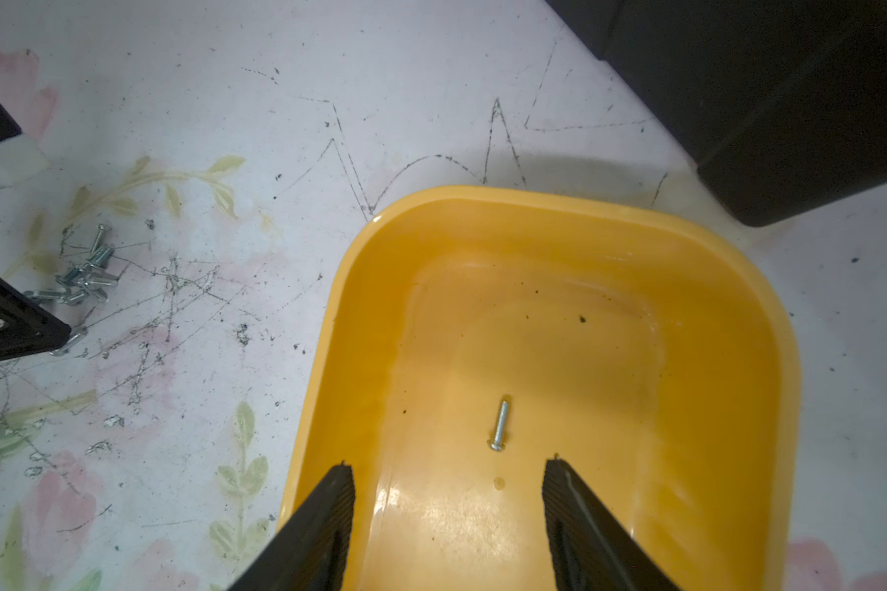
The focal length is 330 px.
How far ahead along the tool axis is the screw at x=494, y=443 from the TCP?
2.4 inches
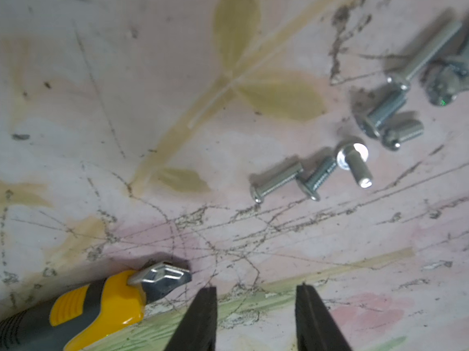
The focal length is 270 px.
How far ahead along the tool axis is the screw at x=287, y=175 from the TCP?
1.1 inches
